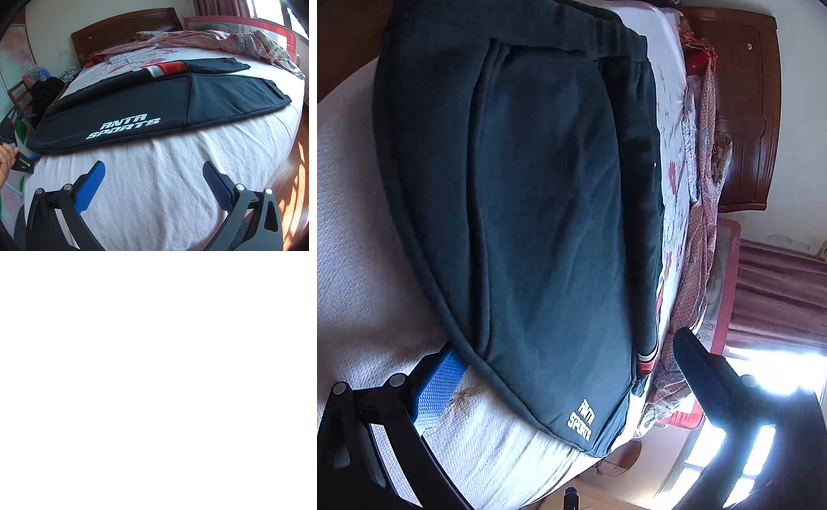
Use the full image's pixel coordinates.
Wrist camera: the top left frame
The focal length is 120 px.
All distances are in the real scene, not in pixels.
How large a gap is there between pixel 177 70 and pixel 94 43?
1.773 m

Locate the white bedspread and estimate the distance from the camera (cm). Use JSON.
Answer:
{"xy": [174, 173], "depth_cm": 14.3}

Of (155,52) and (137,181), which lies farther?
(155,52)

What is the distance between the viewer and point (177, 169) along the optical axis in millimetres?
146

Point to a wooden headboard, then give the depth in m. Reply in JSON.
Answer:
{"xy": [123, 29], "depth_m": 1.307}

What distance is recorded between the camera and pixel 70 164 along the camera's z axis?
0.585 ft

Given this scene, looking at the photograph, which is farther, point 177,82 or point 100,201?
point 177,82

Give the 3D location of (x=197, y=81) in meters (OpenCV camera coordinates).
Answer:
(0.105, -0.119, 0.265)

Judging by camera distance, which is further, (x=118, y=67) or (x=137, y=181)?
(x=118, y=67)

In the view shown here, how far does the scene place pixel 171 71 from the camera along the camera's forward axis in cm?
30.6

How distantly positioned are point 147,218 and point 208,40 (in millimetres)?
919

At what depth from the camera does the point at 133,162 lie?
16.5 centimetres

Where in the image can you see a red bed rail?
(270, 29)

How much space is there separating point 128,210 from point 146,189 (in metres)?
0.036

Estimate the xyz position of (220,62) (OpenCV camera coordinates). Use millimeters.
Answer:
(277, -286, 388)

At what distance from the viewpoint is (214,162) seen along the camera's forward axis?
5.40 inches

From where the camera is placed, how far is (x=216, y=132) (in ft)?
0.561

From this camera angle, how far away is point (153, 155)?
166mm

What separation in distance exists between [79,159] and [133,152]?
11.0cm

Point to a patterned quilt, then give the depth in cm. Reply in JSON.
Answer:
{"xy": [222, 40], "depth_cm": 48.7}

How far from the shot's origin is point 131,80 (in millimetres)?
311
